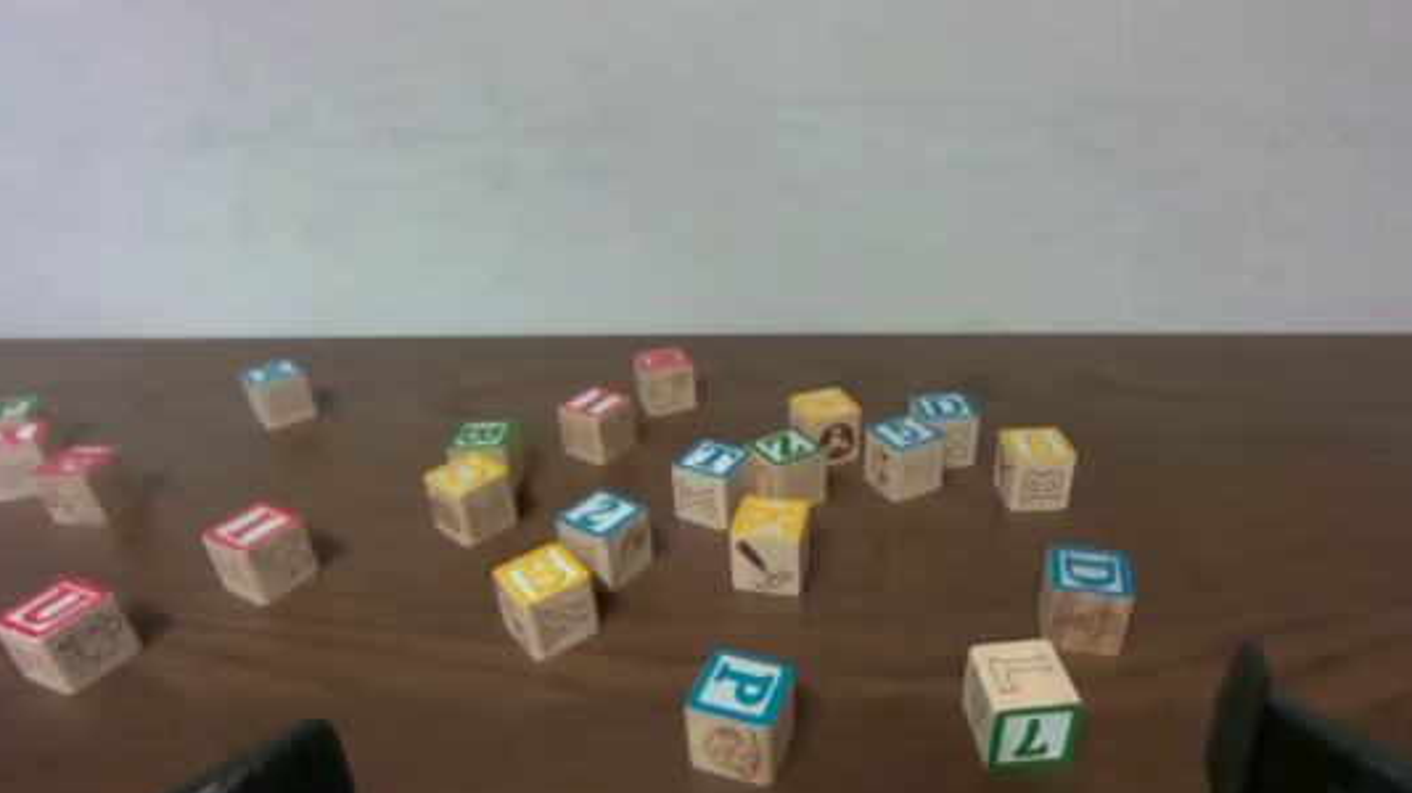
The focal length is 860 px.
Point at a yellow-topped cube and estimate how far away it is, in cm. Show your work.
Position in the image: (768, 529)
Edges: (769, 498), (769, 593)
Span in the image = 593 - 498 = 95 px
Real span ≈ 4.2 cm
Distance from the camera = focal length * real span / span in the image = 860 * 4.2 / 95 = 38.0 cm
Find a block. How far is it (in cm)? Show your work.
Position in the image: (739, 709)
Edges: (724, 776), (755, 656)
Span in the image = sqrt((755 - 724)^2 + (776 - 656)^2) = 124 px
Real span ≈ 4.2 cm
Distance from the camera = focal length * real span / span in the image = 860 * 4.2 / 124 = 29.1 cm
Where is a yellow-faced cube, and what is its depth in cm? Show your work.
Position in the image: (546, 590)
Edges: (527, 553), (570, 647)
Span in the image = sqrt((570 - 527)^2 + (647 - 553)^2) = 103 px
Real span ≈ 4.2 cm
Distance from the camera = focal length * real span / span in the image = 860 * 4.2 / 103 = 35.1 cm
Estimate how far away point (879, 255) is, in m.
0.590
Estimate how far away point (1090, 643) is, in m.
0.339
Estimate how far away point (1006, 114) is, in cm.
54.0
